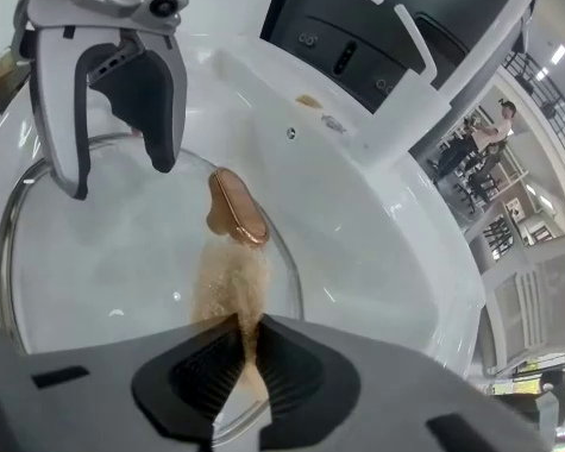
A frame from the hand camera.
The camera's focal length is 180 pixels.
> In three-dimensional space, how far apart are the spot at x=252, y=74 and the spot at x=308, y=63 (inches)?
Around 9.7 inches.
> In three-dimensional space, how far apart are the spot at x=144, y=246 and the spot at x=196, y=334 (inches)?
Around 8.1 inches.
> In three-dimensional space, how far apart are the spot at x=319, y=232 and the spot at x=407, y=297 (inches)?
Around 5.5 inches.
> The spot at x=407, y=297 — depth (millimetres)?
Around 182 millimetres.
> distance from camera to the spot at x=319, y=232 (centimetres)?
Around 26.1 centimetres.
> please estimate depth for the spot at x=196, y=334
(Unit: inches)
Around 2.8 inches.
